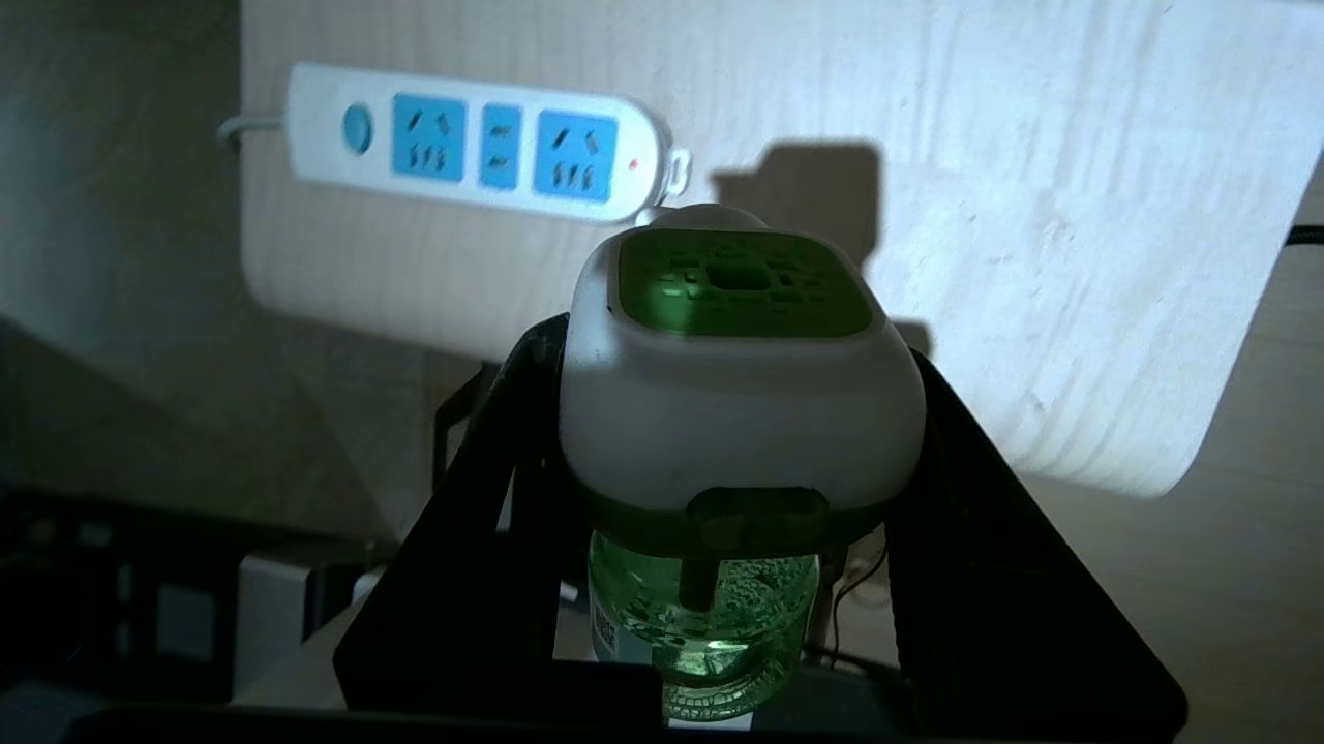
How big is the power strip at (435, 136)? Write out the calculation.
True size: about 19.9 cm
Endpoints: (286, 116), (689, 170)
Apparent size = sqrt((689 - 286)^2 + (170 - 116)^2) = 407 px
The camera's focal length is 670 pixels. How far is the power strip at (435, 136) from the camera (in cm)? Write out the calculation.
Depth = focal length * true size / apparent size = 670 * 19.9 / 407 = 32.8 cm
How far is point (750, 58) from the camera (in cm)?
28.9
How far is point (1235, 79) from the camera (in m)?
0.255
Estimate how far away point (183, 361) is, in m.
1.271
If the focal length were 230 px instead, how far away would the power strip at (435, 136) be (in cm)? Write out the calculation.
Depth = focal length * true size / apparent size = 230 * 19.9 / 407 = 11.2 cm
